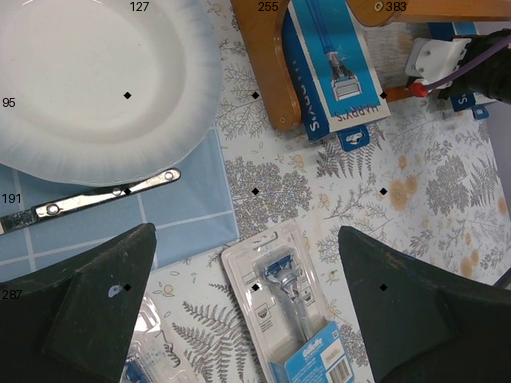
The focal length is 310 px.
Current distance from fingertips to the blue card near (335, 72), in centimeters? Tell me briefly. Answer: Around 25.9 cm to the blue card near (335, 72).
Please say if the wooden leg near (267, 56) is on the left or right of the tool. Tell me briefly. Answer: I'm going with right.
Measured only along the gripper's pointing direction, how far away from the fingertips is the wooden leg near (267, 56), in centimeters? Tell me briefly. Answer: 23.8 cm from the fingertips.
